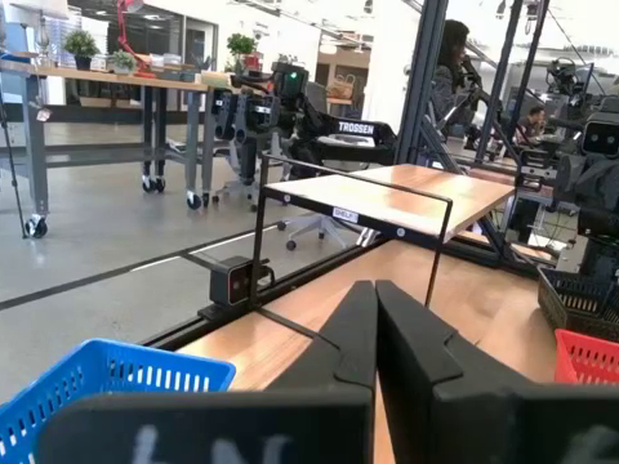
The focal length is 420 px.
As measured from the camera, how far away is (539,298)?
0.586 m

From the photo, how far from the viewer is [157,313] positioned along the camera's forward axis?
1776 millimetres

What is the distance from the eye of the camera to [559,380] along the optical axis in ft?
1.260

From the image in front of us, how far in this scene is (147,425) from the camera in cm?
3.5

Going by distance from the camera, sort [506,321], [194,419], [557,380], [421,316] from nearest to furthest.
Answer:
[194,419]
[421,316]
[557,380]
[506,321]

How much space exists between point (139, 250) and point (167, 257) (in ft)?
0.505

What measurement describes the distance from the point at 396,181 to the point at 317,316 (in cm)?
22.8

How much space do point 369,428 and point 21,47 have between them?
8.913 feet

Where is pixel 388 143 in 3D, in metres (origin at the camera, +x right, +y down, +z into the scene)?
(0.220, -0.244, 1.138)

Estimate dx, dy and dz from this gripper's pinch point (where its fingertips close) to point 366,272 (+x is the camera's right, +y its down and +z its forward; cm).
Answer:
(7.2, 4.5, 54.1)

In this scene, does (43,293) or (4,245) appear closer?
(43,293)

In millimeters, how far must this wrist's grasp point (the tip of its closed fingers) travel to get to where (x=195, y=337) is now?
385

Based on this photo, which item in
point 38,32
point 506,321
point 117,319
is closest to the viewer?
point 506,321

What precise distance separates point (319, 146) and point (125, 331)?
111.1 cm

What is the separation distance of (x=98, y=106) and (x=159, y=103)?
1313mm

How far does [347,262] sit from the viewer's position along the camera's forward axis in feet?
2.237

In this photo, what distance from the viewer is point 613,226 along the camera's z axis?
57.7 centimetres

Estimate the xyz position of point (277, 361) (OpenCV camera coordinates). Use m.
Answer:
(-0.031, 0.129, 0.422)

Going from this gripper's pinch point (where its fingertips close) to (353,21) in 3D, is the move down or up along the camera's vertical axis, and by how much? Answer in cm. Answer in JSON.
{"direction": "up", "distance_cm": 192.3}

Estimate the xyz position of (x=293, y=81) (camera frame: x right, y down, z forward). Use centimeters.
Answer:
(-3.7, -36.2, 100.8)

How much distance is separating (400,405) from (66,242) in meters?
2.583

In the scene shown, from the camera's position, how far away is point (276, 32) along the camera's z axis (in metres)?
3.874

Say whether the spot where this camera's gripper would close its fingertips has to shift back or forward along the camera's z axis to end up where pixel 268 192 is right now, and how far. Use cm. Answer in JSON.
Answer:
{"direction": "forward", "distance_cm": 36.2}

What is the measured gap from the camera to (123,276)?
2058mm

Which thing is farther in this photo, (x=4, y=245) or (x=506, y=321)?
(x=4, y=245)

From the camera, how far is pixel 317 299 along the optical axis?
55.1cm

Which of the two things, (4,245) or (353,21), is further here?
(353,21)
